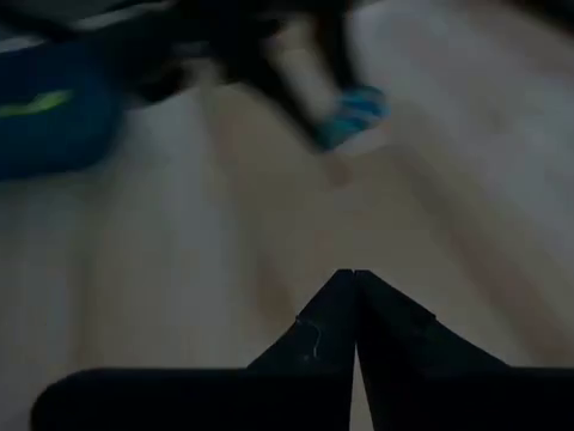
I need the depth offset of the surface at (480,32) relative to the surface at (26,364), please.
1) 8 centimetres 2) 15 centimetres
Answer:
2
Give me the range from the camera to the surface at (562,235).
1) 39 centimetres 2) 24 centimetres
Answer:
2
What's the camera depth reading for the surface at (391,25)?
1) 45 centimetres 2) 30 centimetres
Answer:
1
